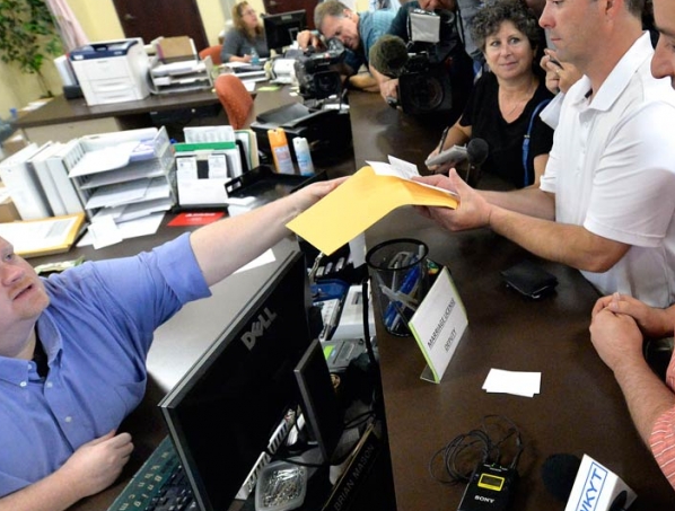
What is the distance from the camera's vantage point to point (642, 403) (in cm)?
90

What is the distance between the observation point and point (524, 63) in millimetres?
1971

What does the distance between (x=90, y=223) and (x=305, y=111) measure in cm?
135

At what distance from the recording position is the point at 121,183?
2.56m

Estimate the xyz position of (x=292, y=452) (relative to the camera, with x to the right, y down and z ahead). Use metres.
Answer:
(-0.09, 0.42, 1.17)

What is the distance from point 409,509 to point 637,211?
0.85 metres

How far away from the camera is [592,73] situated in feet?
4.60

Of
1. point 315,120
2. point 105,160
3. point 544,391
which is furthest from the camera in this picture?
point 315,120

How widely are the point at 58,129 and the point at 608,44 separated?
4.02m

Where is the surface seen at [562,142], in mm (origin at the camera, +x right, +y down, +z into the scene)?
(667, -331, 1595)

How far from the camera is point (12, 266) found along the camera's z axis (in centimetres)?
124

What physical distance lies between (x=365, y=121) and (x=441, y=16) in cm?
70

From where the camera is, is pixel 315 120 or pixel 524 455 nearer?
pixel 524 455

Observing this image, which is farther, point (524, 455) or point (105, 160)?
point (105, 160)

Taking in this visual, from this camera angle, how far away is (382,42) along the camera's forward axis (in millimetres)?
2641

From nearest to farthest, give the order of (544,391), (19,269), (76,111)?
(544,391)
(19,269)
(76,111)

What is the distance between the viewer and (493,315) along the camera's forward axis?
129 centimetres

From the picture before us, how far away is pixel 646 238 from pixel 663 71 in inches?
19.7

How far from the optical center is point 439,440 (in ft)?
3.19

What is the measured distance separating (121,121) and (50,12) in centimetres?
325

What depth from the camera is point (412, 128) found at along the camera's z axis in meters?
2.91

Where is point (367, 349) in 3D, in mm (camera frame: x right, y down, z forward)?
(73, 218, 1274)

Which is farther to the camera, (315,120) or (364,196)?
(315,120)
